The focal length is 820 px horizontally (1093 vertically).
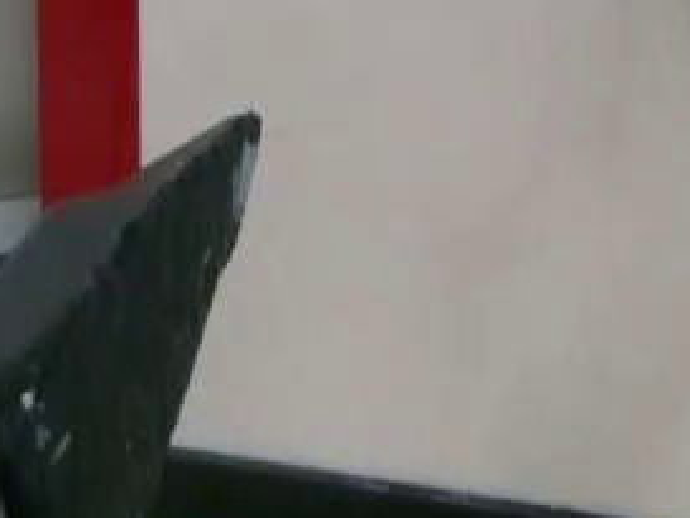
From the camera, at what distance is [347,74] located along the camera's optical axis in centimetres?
57.4

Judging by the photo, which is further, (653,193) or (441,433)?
(441,433)

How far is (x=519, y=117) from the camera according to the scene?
0.55m

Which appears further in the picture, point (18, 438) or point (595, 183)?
point (595, 183)

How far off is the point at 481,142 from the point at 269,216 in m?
0.16

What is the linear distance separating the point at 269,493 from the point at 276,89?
235 millimetres

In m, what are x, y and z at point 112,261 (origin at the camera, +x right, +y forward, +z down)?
(-0.025, 0.099, 0.000)

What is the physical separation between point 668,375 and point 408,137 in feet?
0.74

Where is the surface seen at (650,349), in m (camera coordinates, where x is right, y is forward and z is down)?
(0.219, 0.563, 0.050)

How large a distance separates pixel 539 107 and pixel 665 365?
0.17 meters

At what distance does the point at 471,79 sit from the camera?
551 millimetres

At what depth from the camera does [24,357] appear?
0.287 feet

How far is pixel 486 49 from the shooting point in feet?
1.78

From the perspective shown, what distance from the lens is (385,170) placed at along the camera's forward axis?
0.58 m

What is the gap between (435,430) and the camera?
0.62m

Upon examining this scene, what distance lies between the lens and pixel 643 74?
518 mm

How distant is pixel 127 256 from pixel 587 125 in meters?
0.48

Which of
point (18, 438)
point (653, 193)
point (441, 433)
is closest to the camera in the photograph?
point (18, 438)

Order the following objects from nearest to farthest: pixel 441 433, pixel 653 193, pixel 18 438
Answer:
pixel 18 438
pixel 653 193
pixel 441 433

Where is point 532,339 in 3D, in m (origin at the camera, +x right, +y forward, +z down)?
(0.137, 0.585, 0.044)

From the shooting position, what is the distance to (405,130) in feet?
1.88

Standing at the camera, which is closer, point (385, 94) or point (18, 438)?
point (18, 438)

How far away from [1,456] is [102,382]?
0.044ft
